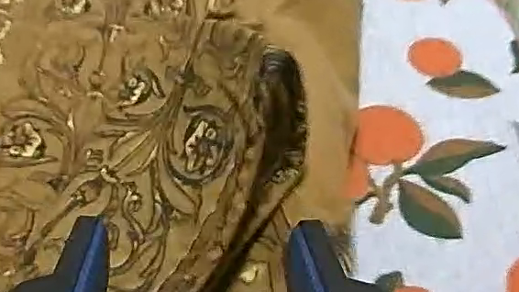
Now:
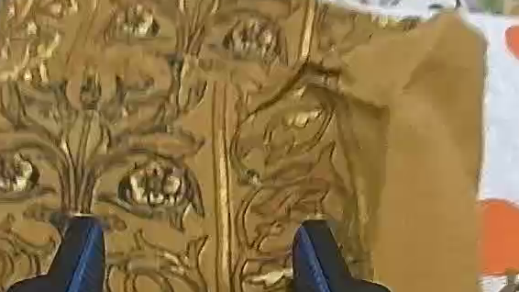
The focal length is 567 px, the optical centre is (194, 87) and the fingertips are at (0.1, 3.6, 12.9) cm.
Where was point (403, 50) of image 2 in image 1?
out of view
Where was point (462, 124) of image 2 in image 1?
[333, 41]
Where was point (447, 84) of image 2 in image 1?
[315, 9]
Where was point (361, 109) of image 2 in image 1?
[253, 45]
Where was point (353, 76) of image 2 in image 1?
[243, 18]
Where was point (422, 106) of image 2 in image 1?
[294, 28]
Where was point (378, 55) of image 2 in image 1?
out of view
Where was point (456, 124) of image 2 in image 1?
[327, 42]
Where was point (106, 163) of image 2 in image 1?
[58, 120]
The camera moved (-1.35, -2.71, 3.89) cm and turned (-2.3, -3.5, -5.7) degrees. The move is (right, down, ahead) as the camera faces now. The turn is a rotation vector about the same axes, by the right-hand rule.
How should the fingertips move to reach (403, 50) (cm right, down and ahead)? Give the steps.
Same point in image 1: out of view, so can't triangulate
Estimated depth ≈ 15.9 cm
Right of the camera ≈ 6.2 cm
Down from the camera ≈ -1.1 cm
From the fingertips = (right, down, depth) − fingertips = (6.2, -1.1, 15.9) − (0.1, 3.6, 12.9) = (6.1, -4.7, 3.0) cm
Would closing now pinch that exact spot? no
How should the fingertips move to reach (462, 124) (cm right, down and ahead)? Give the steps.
Same point in image 1: (333, 41)
Lens distortion: large, but it mostly cancels out here
With the camera's turn undone = (333, 41) rotated by (2.3, 3.5, 5.7) degrees = (376, 33)
Shift in y = 33 − 124 = -91 px
Pixels from centre = 33 − 87 = -54 px
Depth = (focal length × move down − pixels from centre × move ahead) / shift = (567 × (-2.71) − (-54) × 3.89) / (-91) = (-1536.57 − (-210.06)) / (-91) = -1326.51 / (-91) = 14.6 cm
Right of the camera ≈ 7.5 cm
Down from the camera ≈ 1.0 cm
From the fingertips = (right, down, depth) − fingertips = (7.5, 1.0, 14.6) − (0.1, 3.6, 12.9) = (7.4, -2.6, 1.7) cm
Would closing now pinch that exact spot? no
